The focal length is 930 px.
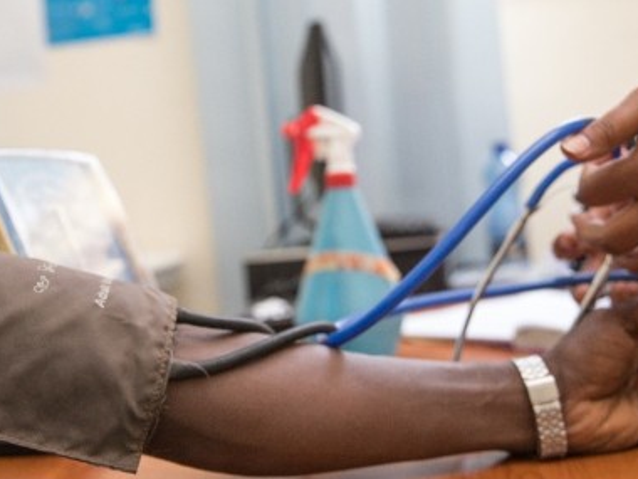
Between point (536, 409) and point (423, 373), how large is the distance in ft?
0.25

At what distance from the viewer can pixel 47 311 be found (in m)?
0.53

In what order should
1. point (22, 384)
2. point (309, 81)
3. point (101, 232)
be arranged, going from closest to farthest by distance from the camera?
point (22, 384), point (101, 232), point (309, 81)

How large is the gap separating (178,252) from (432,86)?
0.68m

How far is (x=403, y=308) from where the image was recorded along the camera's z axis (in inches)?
31.2

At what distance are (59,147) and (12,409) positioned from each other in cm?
176

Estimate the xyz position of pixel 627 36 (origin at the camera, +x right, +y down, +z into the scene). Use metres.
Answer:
(0.62, -0.41, 1.86)

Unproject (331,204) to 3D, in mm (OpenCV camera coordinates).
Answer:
(13, -38, 988)

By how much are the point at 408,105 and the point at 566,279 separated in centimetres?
113

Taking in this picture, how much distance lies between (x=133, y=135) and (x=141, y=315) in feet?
5.39

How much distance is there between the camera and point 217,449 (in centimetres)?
56

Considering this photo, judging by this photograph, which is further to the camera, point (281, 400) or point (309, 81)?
point (309, 81)

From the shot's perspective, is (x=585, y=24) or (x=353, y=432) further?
(x=585, y=24)

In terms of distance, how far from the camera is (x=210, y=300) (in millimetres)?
2095

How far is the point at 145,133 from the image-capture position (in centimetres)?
212

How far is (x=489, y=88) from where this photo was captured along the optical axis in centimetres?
187

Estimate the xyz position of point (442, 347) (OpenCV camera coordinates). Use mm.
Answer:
(140, 122, 1051)

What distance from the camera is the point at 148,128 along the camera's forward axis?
2.12m

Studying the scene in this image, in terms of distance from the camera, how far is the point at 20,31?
2.16 metres

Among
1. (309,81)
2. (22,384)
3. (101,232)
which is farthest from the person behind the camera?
(309,81)

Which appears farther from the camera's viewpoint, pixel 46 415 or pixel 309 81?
pixel 309 81

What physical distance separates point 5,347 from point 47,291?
4 cm

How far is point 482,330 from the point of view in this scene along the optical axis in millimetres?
1075
